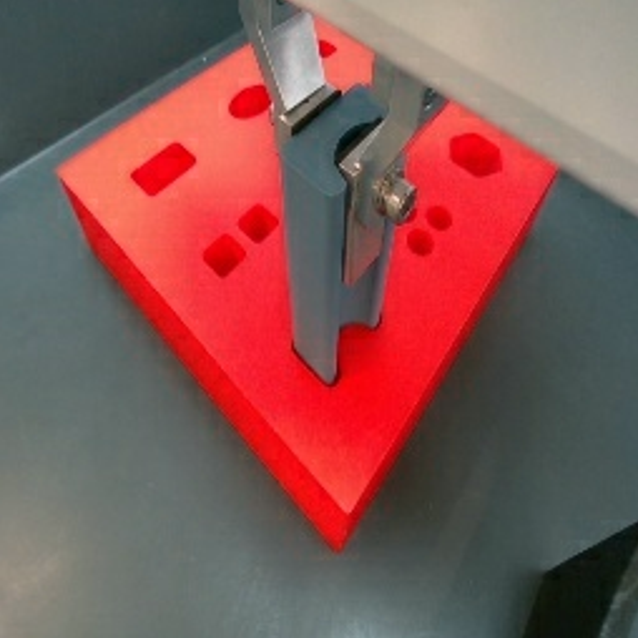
- If I'm looking through this camera, how far away is the spot at pixel x=305, y=257?
- 13.9 cm.
- If I'm looking through this camera, how far away is the spot at pixel x=373, y=594?
- 17.9 cm.
- If I'm looking through this camera, how far away is the spot at pixel x=629, y=470?
- 21.2 cm.
- If I'm looking through this camera, how far away is the spot at pixel x=141, y=538?
- 18.5 cm.
- If I'm looking through this camera, how far away is the spot at pixel x=141, y=367?
- 22.8 cm.
- If I'm looking through this camera, how far away is the spot at pixel x=119, y=229?
- 20.9 cm.
- the depth at the spot at pixel x=28, y=413?
- 21.1 cm.
